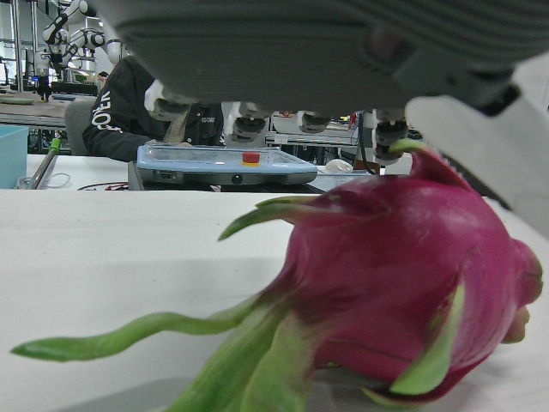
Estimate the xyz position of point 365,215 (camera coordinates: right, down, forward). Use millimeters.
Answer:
(36, 4, 161)

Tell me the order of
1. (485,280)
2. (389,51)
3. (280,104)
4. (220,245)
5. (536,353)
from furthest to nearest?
(220,245) > (536,353) > (485,280) > (280,104) > (389,51)

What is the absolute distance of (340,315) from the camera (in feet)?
0.508

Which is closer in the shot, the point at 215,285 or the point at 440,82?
the point at 440,82

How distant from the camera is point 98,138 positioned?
1.376 meters

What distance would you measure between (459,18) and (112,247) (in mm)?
317

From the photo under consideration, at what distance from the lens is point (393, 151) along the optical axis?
7.20 inches

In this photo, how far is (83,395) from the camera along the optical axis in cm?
17.3

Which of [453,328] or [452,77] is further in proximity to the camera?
[453,328]

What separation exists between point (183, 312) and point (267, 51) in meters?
0.198

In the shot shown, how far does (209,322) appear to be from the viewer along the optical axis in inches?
6.46

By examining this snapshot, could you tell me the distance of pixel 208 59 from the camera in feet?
0.275

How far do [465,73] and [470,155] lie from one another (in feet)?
0.070

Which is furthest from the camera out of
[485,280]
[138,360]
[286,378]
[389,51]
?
[138,360]

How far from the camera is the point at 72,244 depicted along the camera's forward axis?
32.4 centimetres

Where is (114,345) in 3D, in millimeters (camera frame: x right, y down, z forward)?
(-63, 55, 156)

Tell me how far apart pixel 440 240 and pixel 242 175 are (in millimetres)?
487

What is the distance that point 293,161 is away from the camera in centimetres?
73.4

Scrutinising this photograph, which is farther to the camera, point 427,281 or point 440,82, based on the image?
point 427,281

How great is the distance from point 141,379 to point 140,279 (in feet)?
0.338

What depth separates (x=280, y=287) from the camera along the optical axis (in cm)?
16.7

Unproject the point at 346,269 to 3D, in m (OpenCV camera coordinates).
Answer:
(0.028, 0.026, 0.158)
